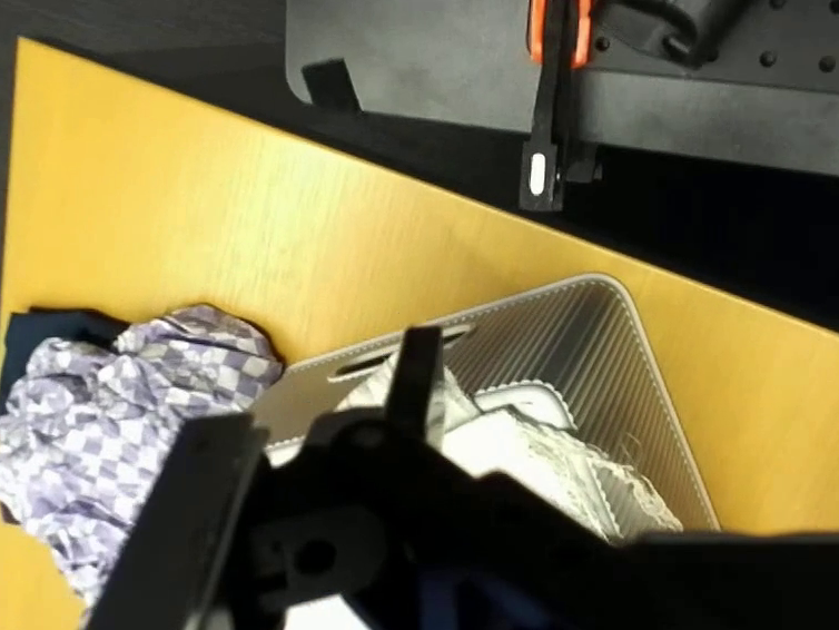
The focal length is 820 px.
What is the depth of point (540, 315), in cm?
49.9
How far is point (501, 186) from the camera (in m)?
0.594
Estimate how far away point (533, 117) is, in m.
0.386
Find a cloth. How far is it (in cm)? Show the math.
Position in the image: (101, 404)
Endpoints: (23, 527), (205, 304)
Span in pixels = sqrt((205 - 23)^2 + (527 - 304)^2) = 288 px
Physical span: about 20.1 cm
Distance = focal length * physical span / span in pixels = 820 * 20.1 / 288 = 57.2 cm
